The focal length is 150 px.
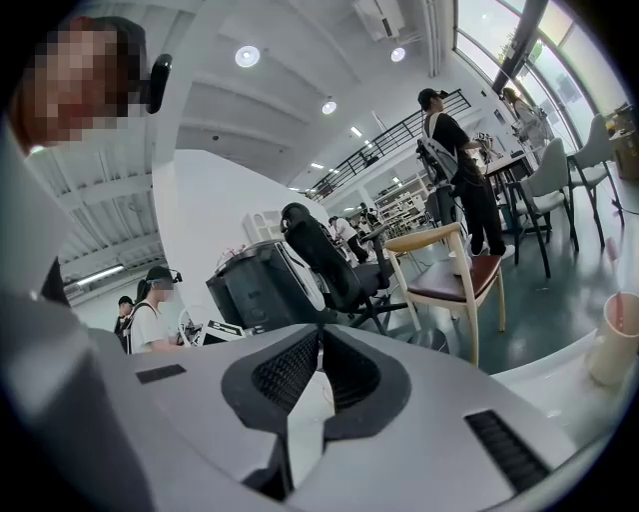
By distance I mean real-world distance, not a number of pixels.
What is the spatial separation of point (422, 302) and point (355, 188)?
6.06m

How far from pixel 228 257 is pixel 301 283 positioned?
26.23 inches

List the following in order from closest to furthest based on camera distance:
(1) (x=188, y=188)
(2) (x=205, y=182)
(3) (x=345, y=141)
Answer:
(1) (x=188, y=188) < (2) (x=205, y=182) < (3) (x=345, y=141)

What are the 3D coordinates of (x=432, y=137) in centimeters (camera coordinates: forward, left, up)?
(93.1, -94.6, 96.0)

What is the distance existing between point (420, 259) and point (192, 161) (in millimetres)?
4358

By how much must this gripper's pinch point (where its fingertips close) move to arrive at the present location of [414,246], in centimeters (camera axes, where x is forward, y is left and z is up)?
(35.3, -32.0, 6.7)

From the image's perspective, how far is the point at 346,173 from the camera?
631.9 centimetres

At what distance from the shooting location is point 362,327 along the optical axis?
124.8cm

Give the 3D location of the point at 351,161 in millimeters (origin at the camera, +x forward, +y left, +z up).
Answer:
(5886, -1317, 3817)

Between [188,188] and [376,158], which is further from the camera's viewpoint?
[376,158]

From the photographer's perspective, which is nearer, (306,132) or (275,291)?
(275,291)

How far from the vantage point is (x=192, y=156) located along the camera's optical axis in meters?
2.15

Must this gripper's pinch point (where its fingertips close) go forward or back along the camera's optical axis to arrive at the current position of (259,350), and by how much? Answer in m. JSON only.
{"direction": "back", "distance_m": 0.040}

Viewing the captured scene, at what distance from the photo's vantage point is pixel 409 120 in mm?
4178

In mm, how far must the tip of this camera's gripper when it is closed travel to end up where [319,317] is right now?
1359

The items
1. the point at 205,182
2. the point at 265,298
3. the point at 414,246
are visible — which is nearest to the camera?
the point at 414,246

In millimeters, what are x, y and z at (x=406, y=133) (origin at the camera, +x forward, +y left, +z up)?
(4454, -3254, 4451)

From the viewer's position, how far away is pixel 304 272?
147.6 cm

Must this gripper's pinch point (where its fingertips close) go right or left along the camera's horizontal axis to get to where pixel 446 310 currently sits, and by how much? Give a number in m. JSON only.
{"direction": "right", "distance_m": 0.910}

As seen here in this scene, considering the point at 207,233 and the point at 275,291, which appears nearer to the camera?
the point at 275,291

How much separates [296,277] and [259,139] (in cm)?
678.9

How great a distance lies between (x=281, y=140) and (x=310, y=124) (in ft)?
4.90

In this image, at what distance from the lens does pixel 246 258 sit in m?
1.12

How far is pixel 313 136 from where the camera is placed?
5.92 metres

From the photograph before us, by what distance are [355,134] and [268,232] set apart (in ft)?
20.93

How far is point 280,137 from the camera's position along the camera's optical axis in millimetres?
5754

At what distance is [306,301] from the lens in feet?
4.29
